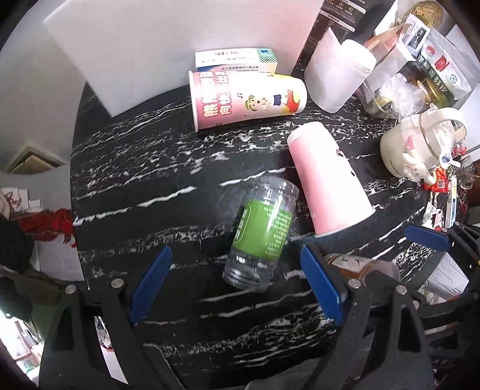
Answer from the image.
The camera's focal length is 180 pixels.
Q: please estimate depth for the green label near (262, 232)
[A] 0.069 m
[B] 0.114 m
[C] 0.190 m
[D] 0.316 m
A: C
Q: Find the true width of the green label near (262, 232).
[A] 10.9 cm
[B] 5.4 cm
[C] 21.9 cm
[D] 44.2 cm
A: B
